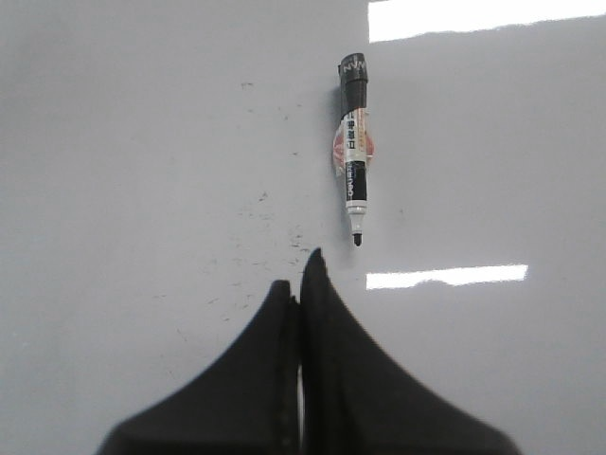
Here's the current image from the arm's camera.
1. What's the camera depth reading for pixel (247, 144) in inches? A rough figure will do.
14in
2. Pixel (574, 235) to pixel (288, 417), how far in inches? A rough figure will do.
13in
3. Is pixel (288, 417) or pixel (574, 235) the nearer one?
pixel (288, 417)
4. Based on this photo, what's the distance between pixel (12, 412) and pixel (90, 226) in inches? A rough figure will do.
6in
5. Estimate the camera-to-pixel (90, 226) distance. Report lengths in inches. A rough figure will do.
14in
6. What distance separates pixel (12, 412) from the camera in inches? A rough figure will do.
13in
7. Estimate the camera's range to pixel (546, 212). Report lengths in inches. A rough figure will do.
13in
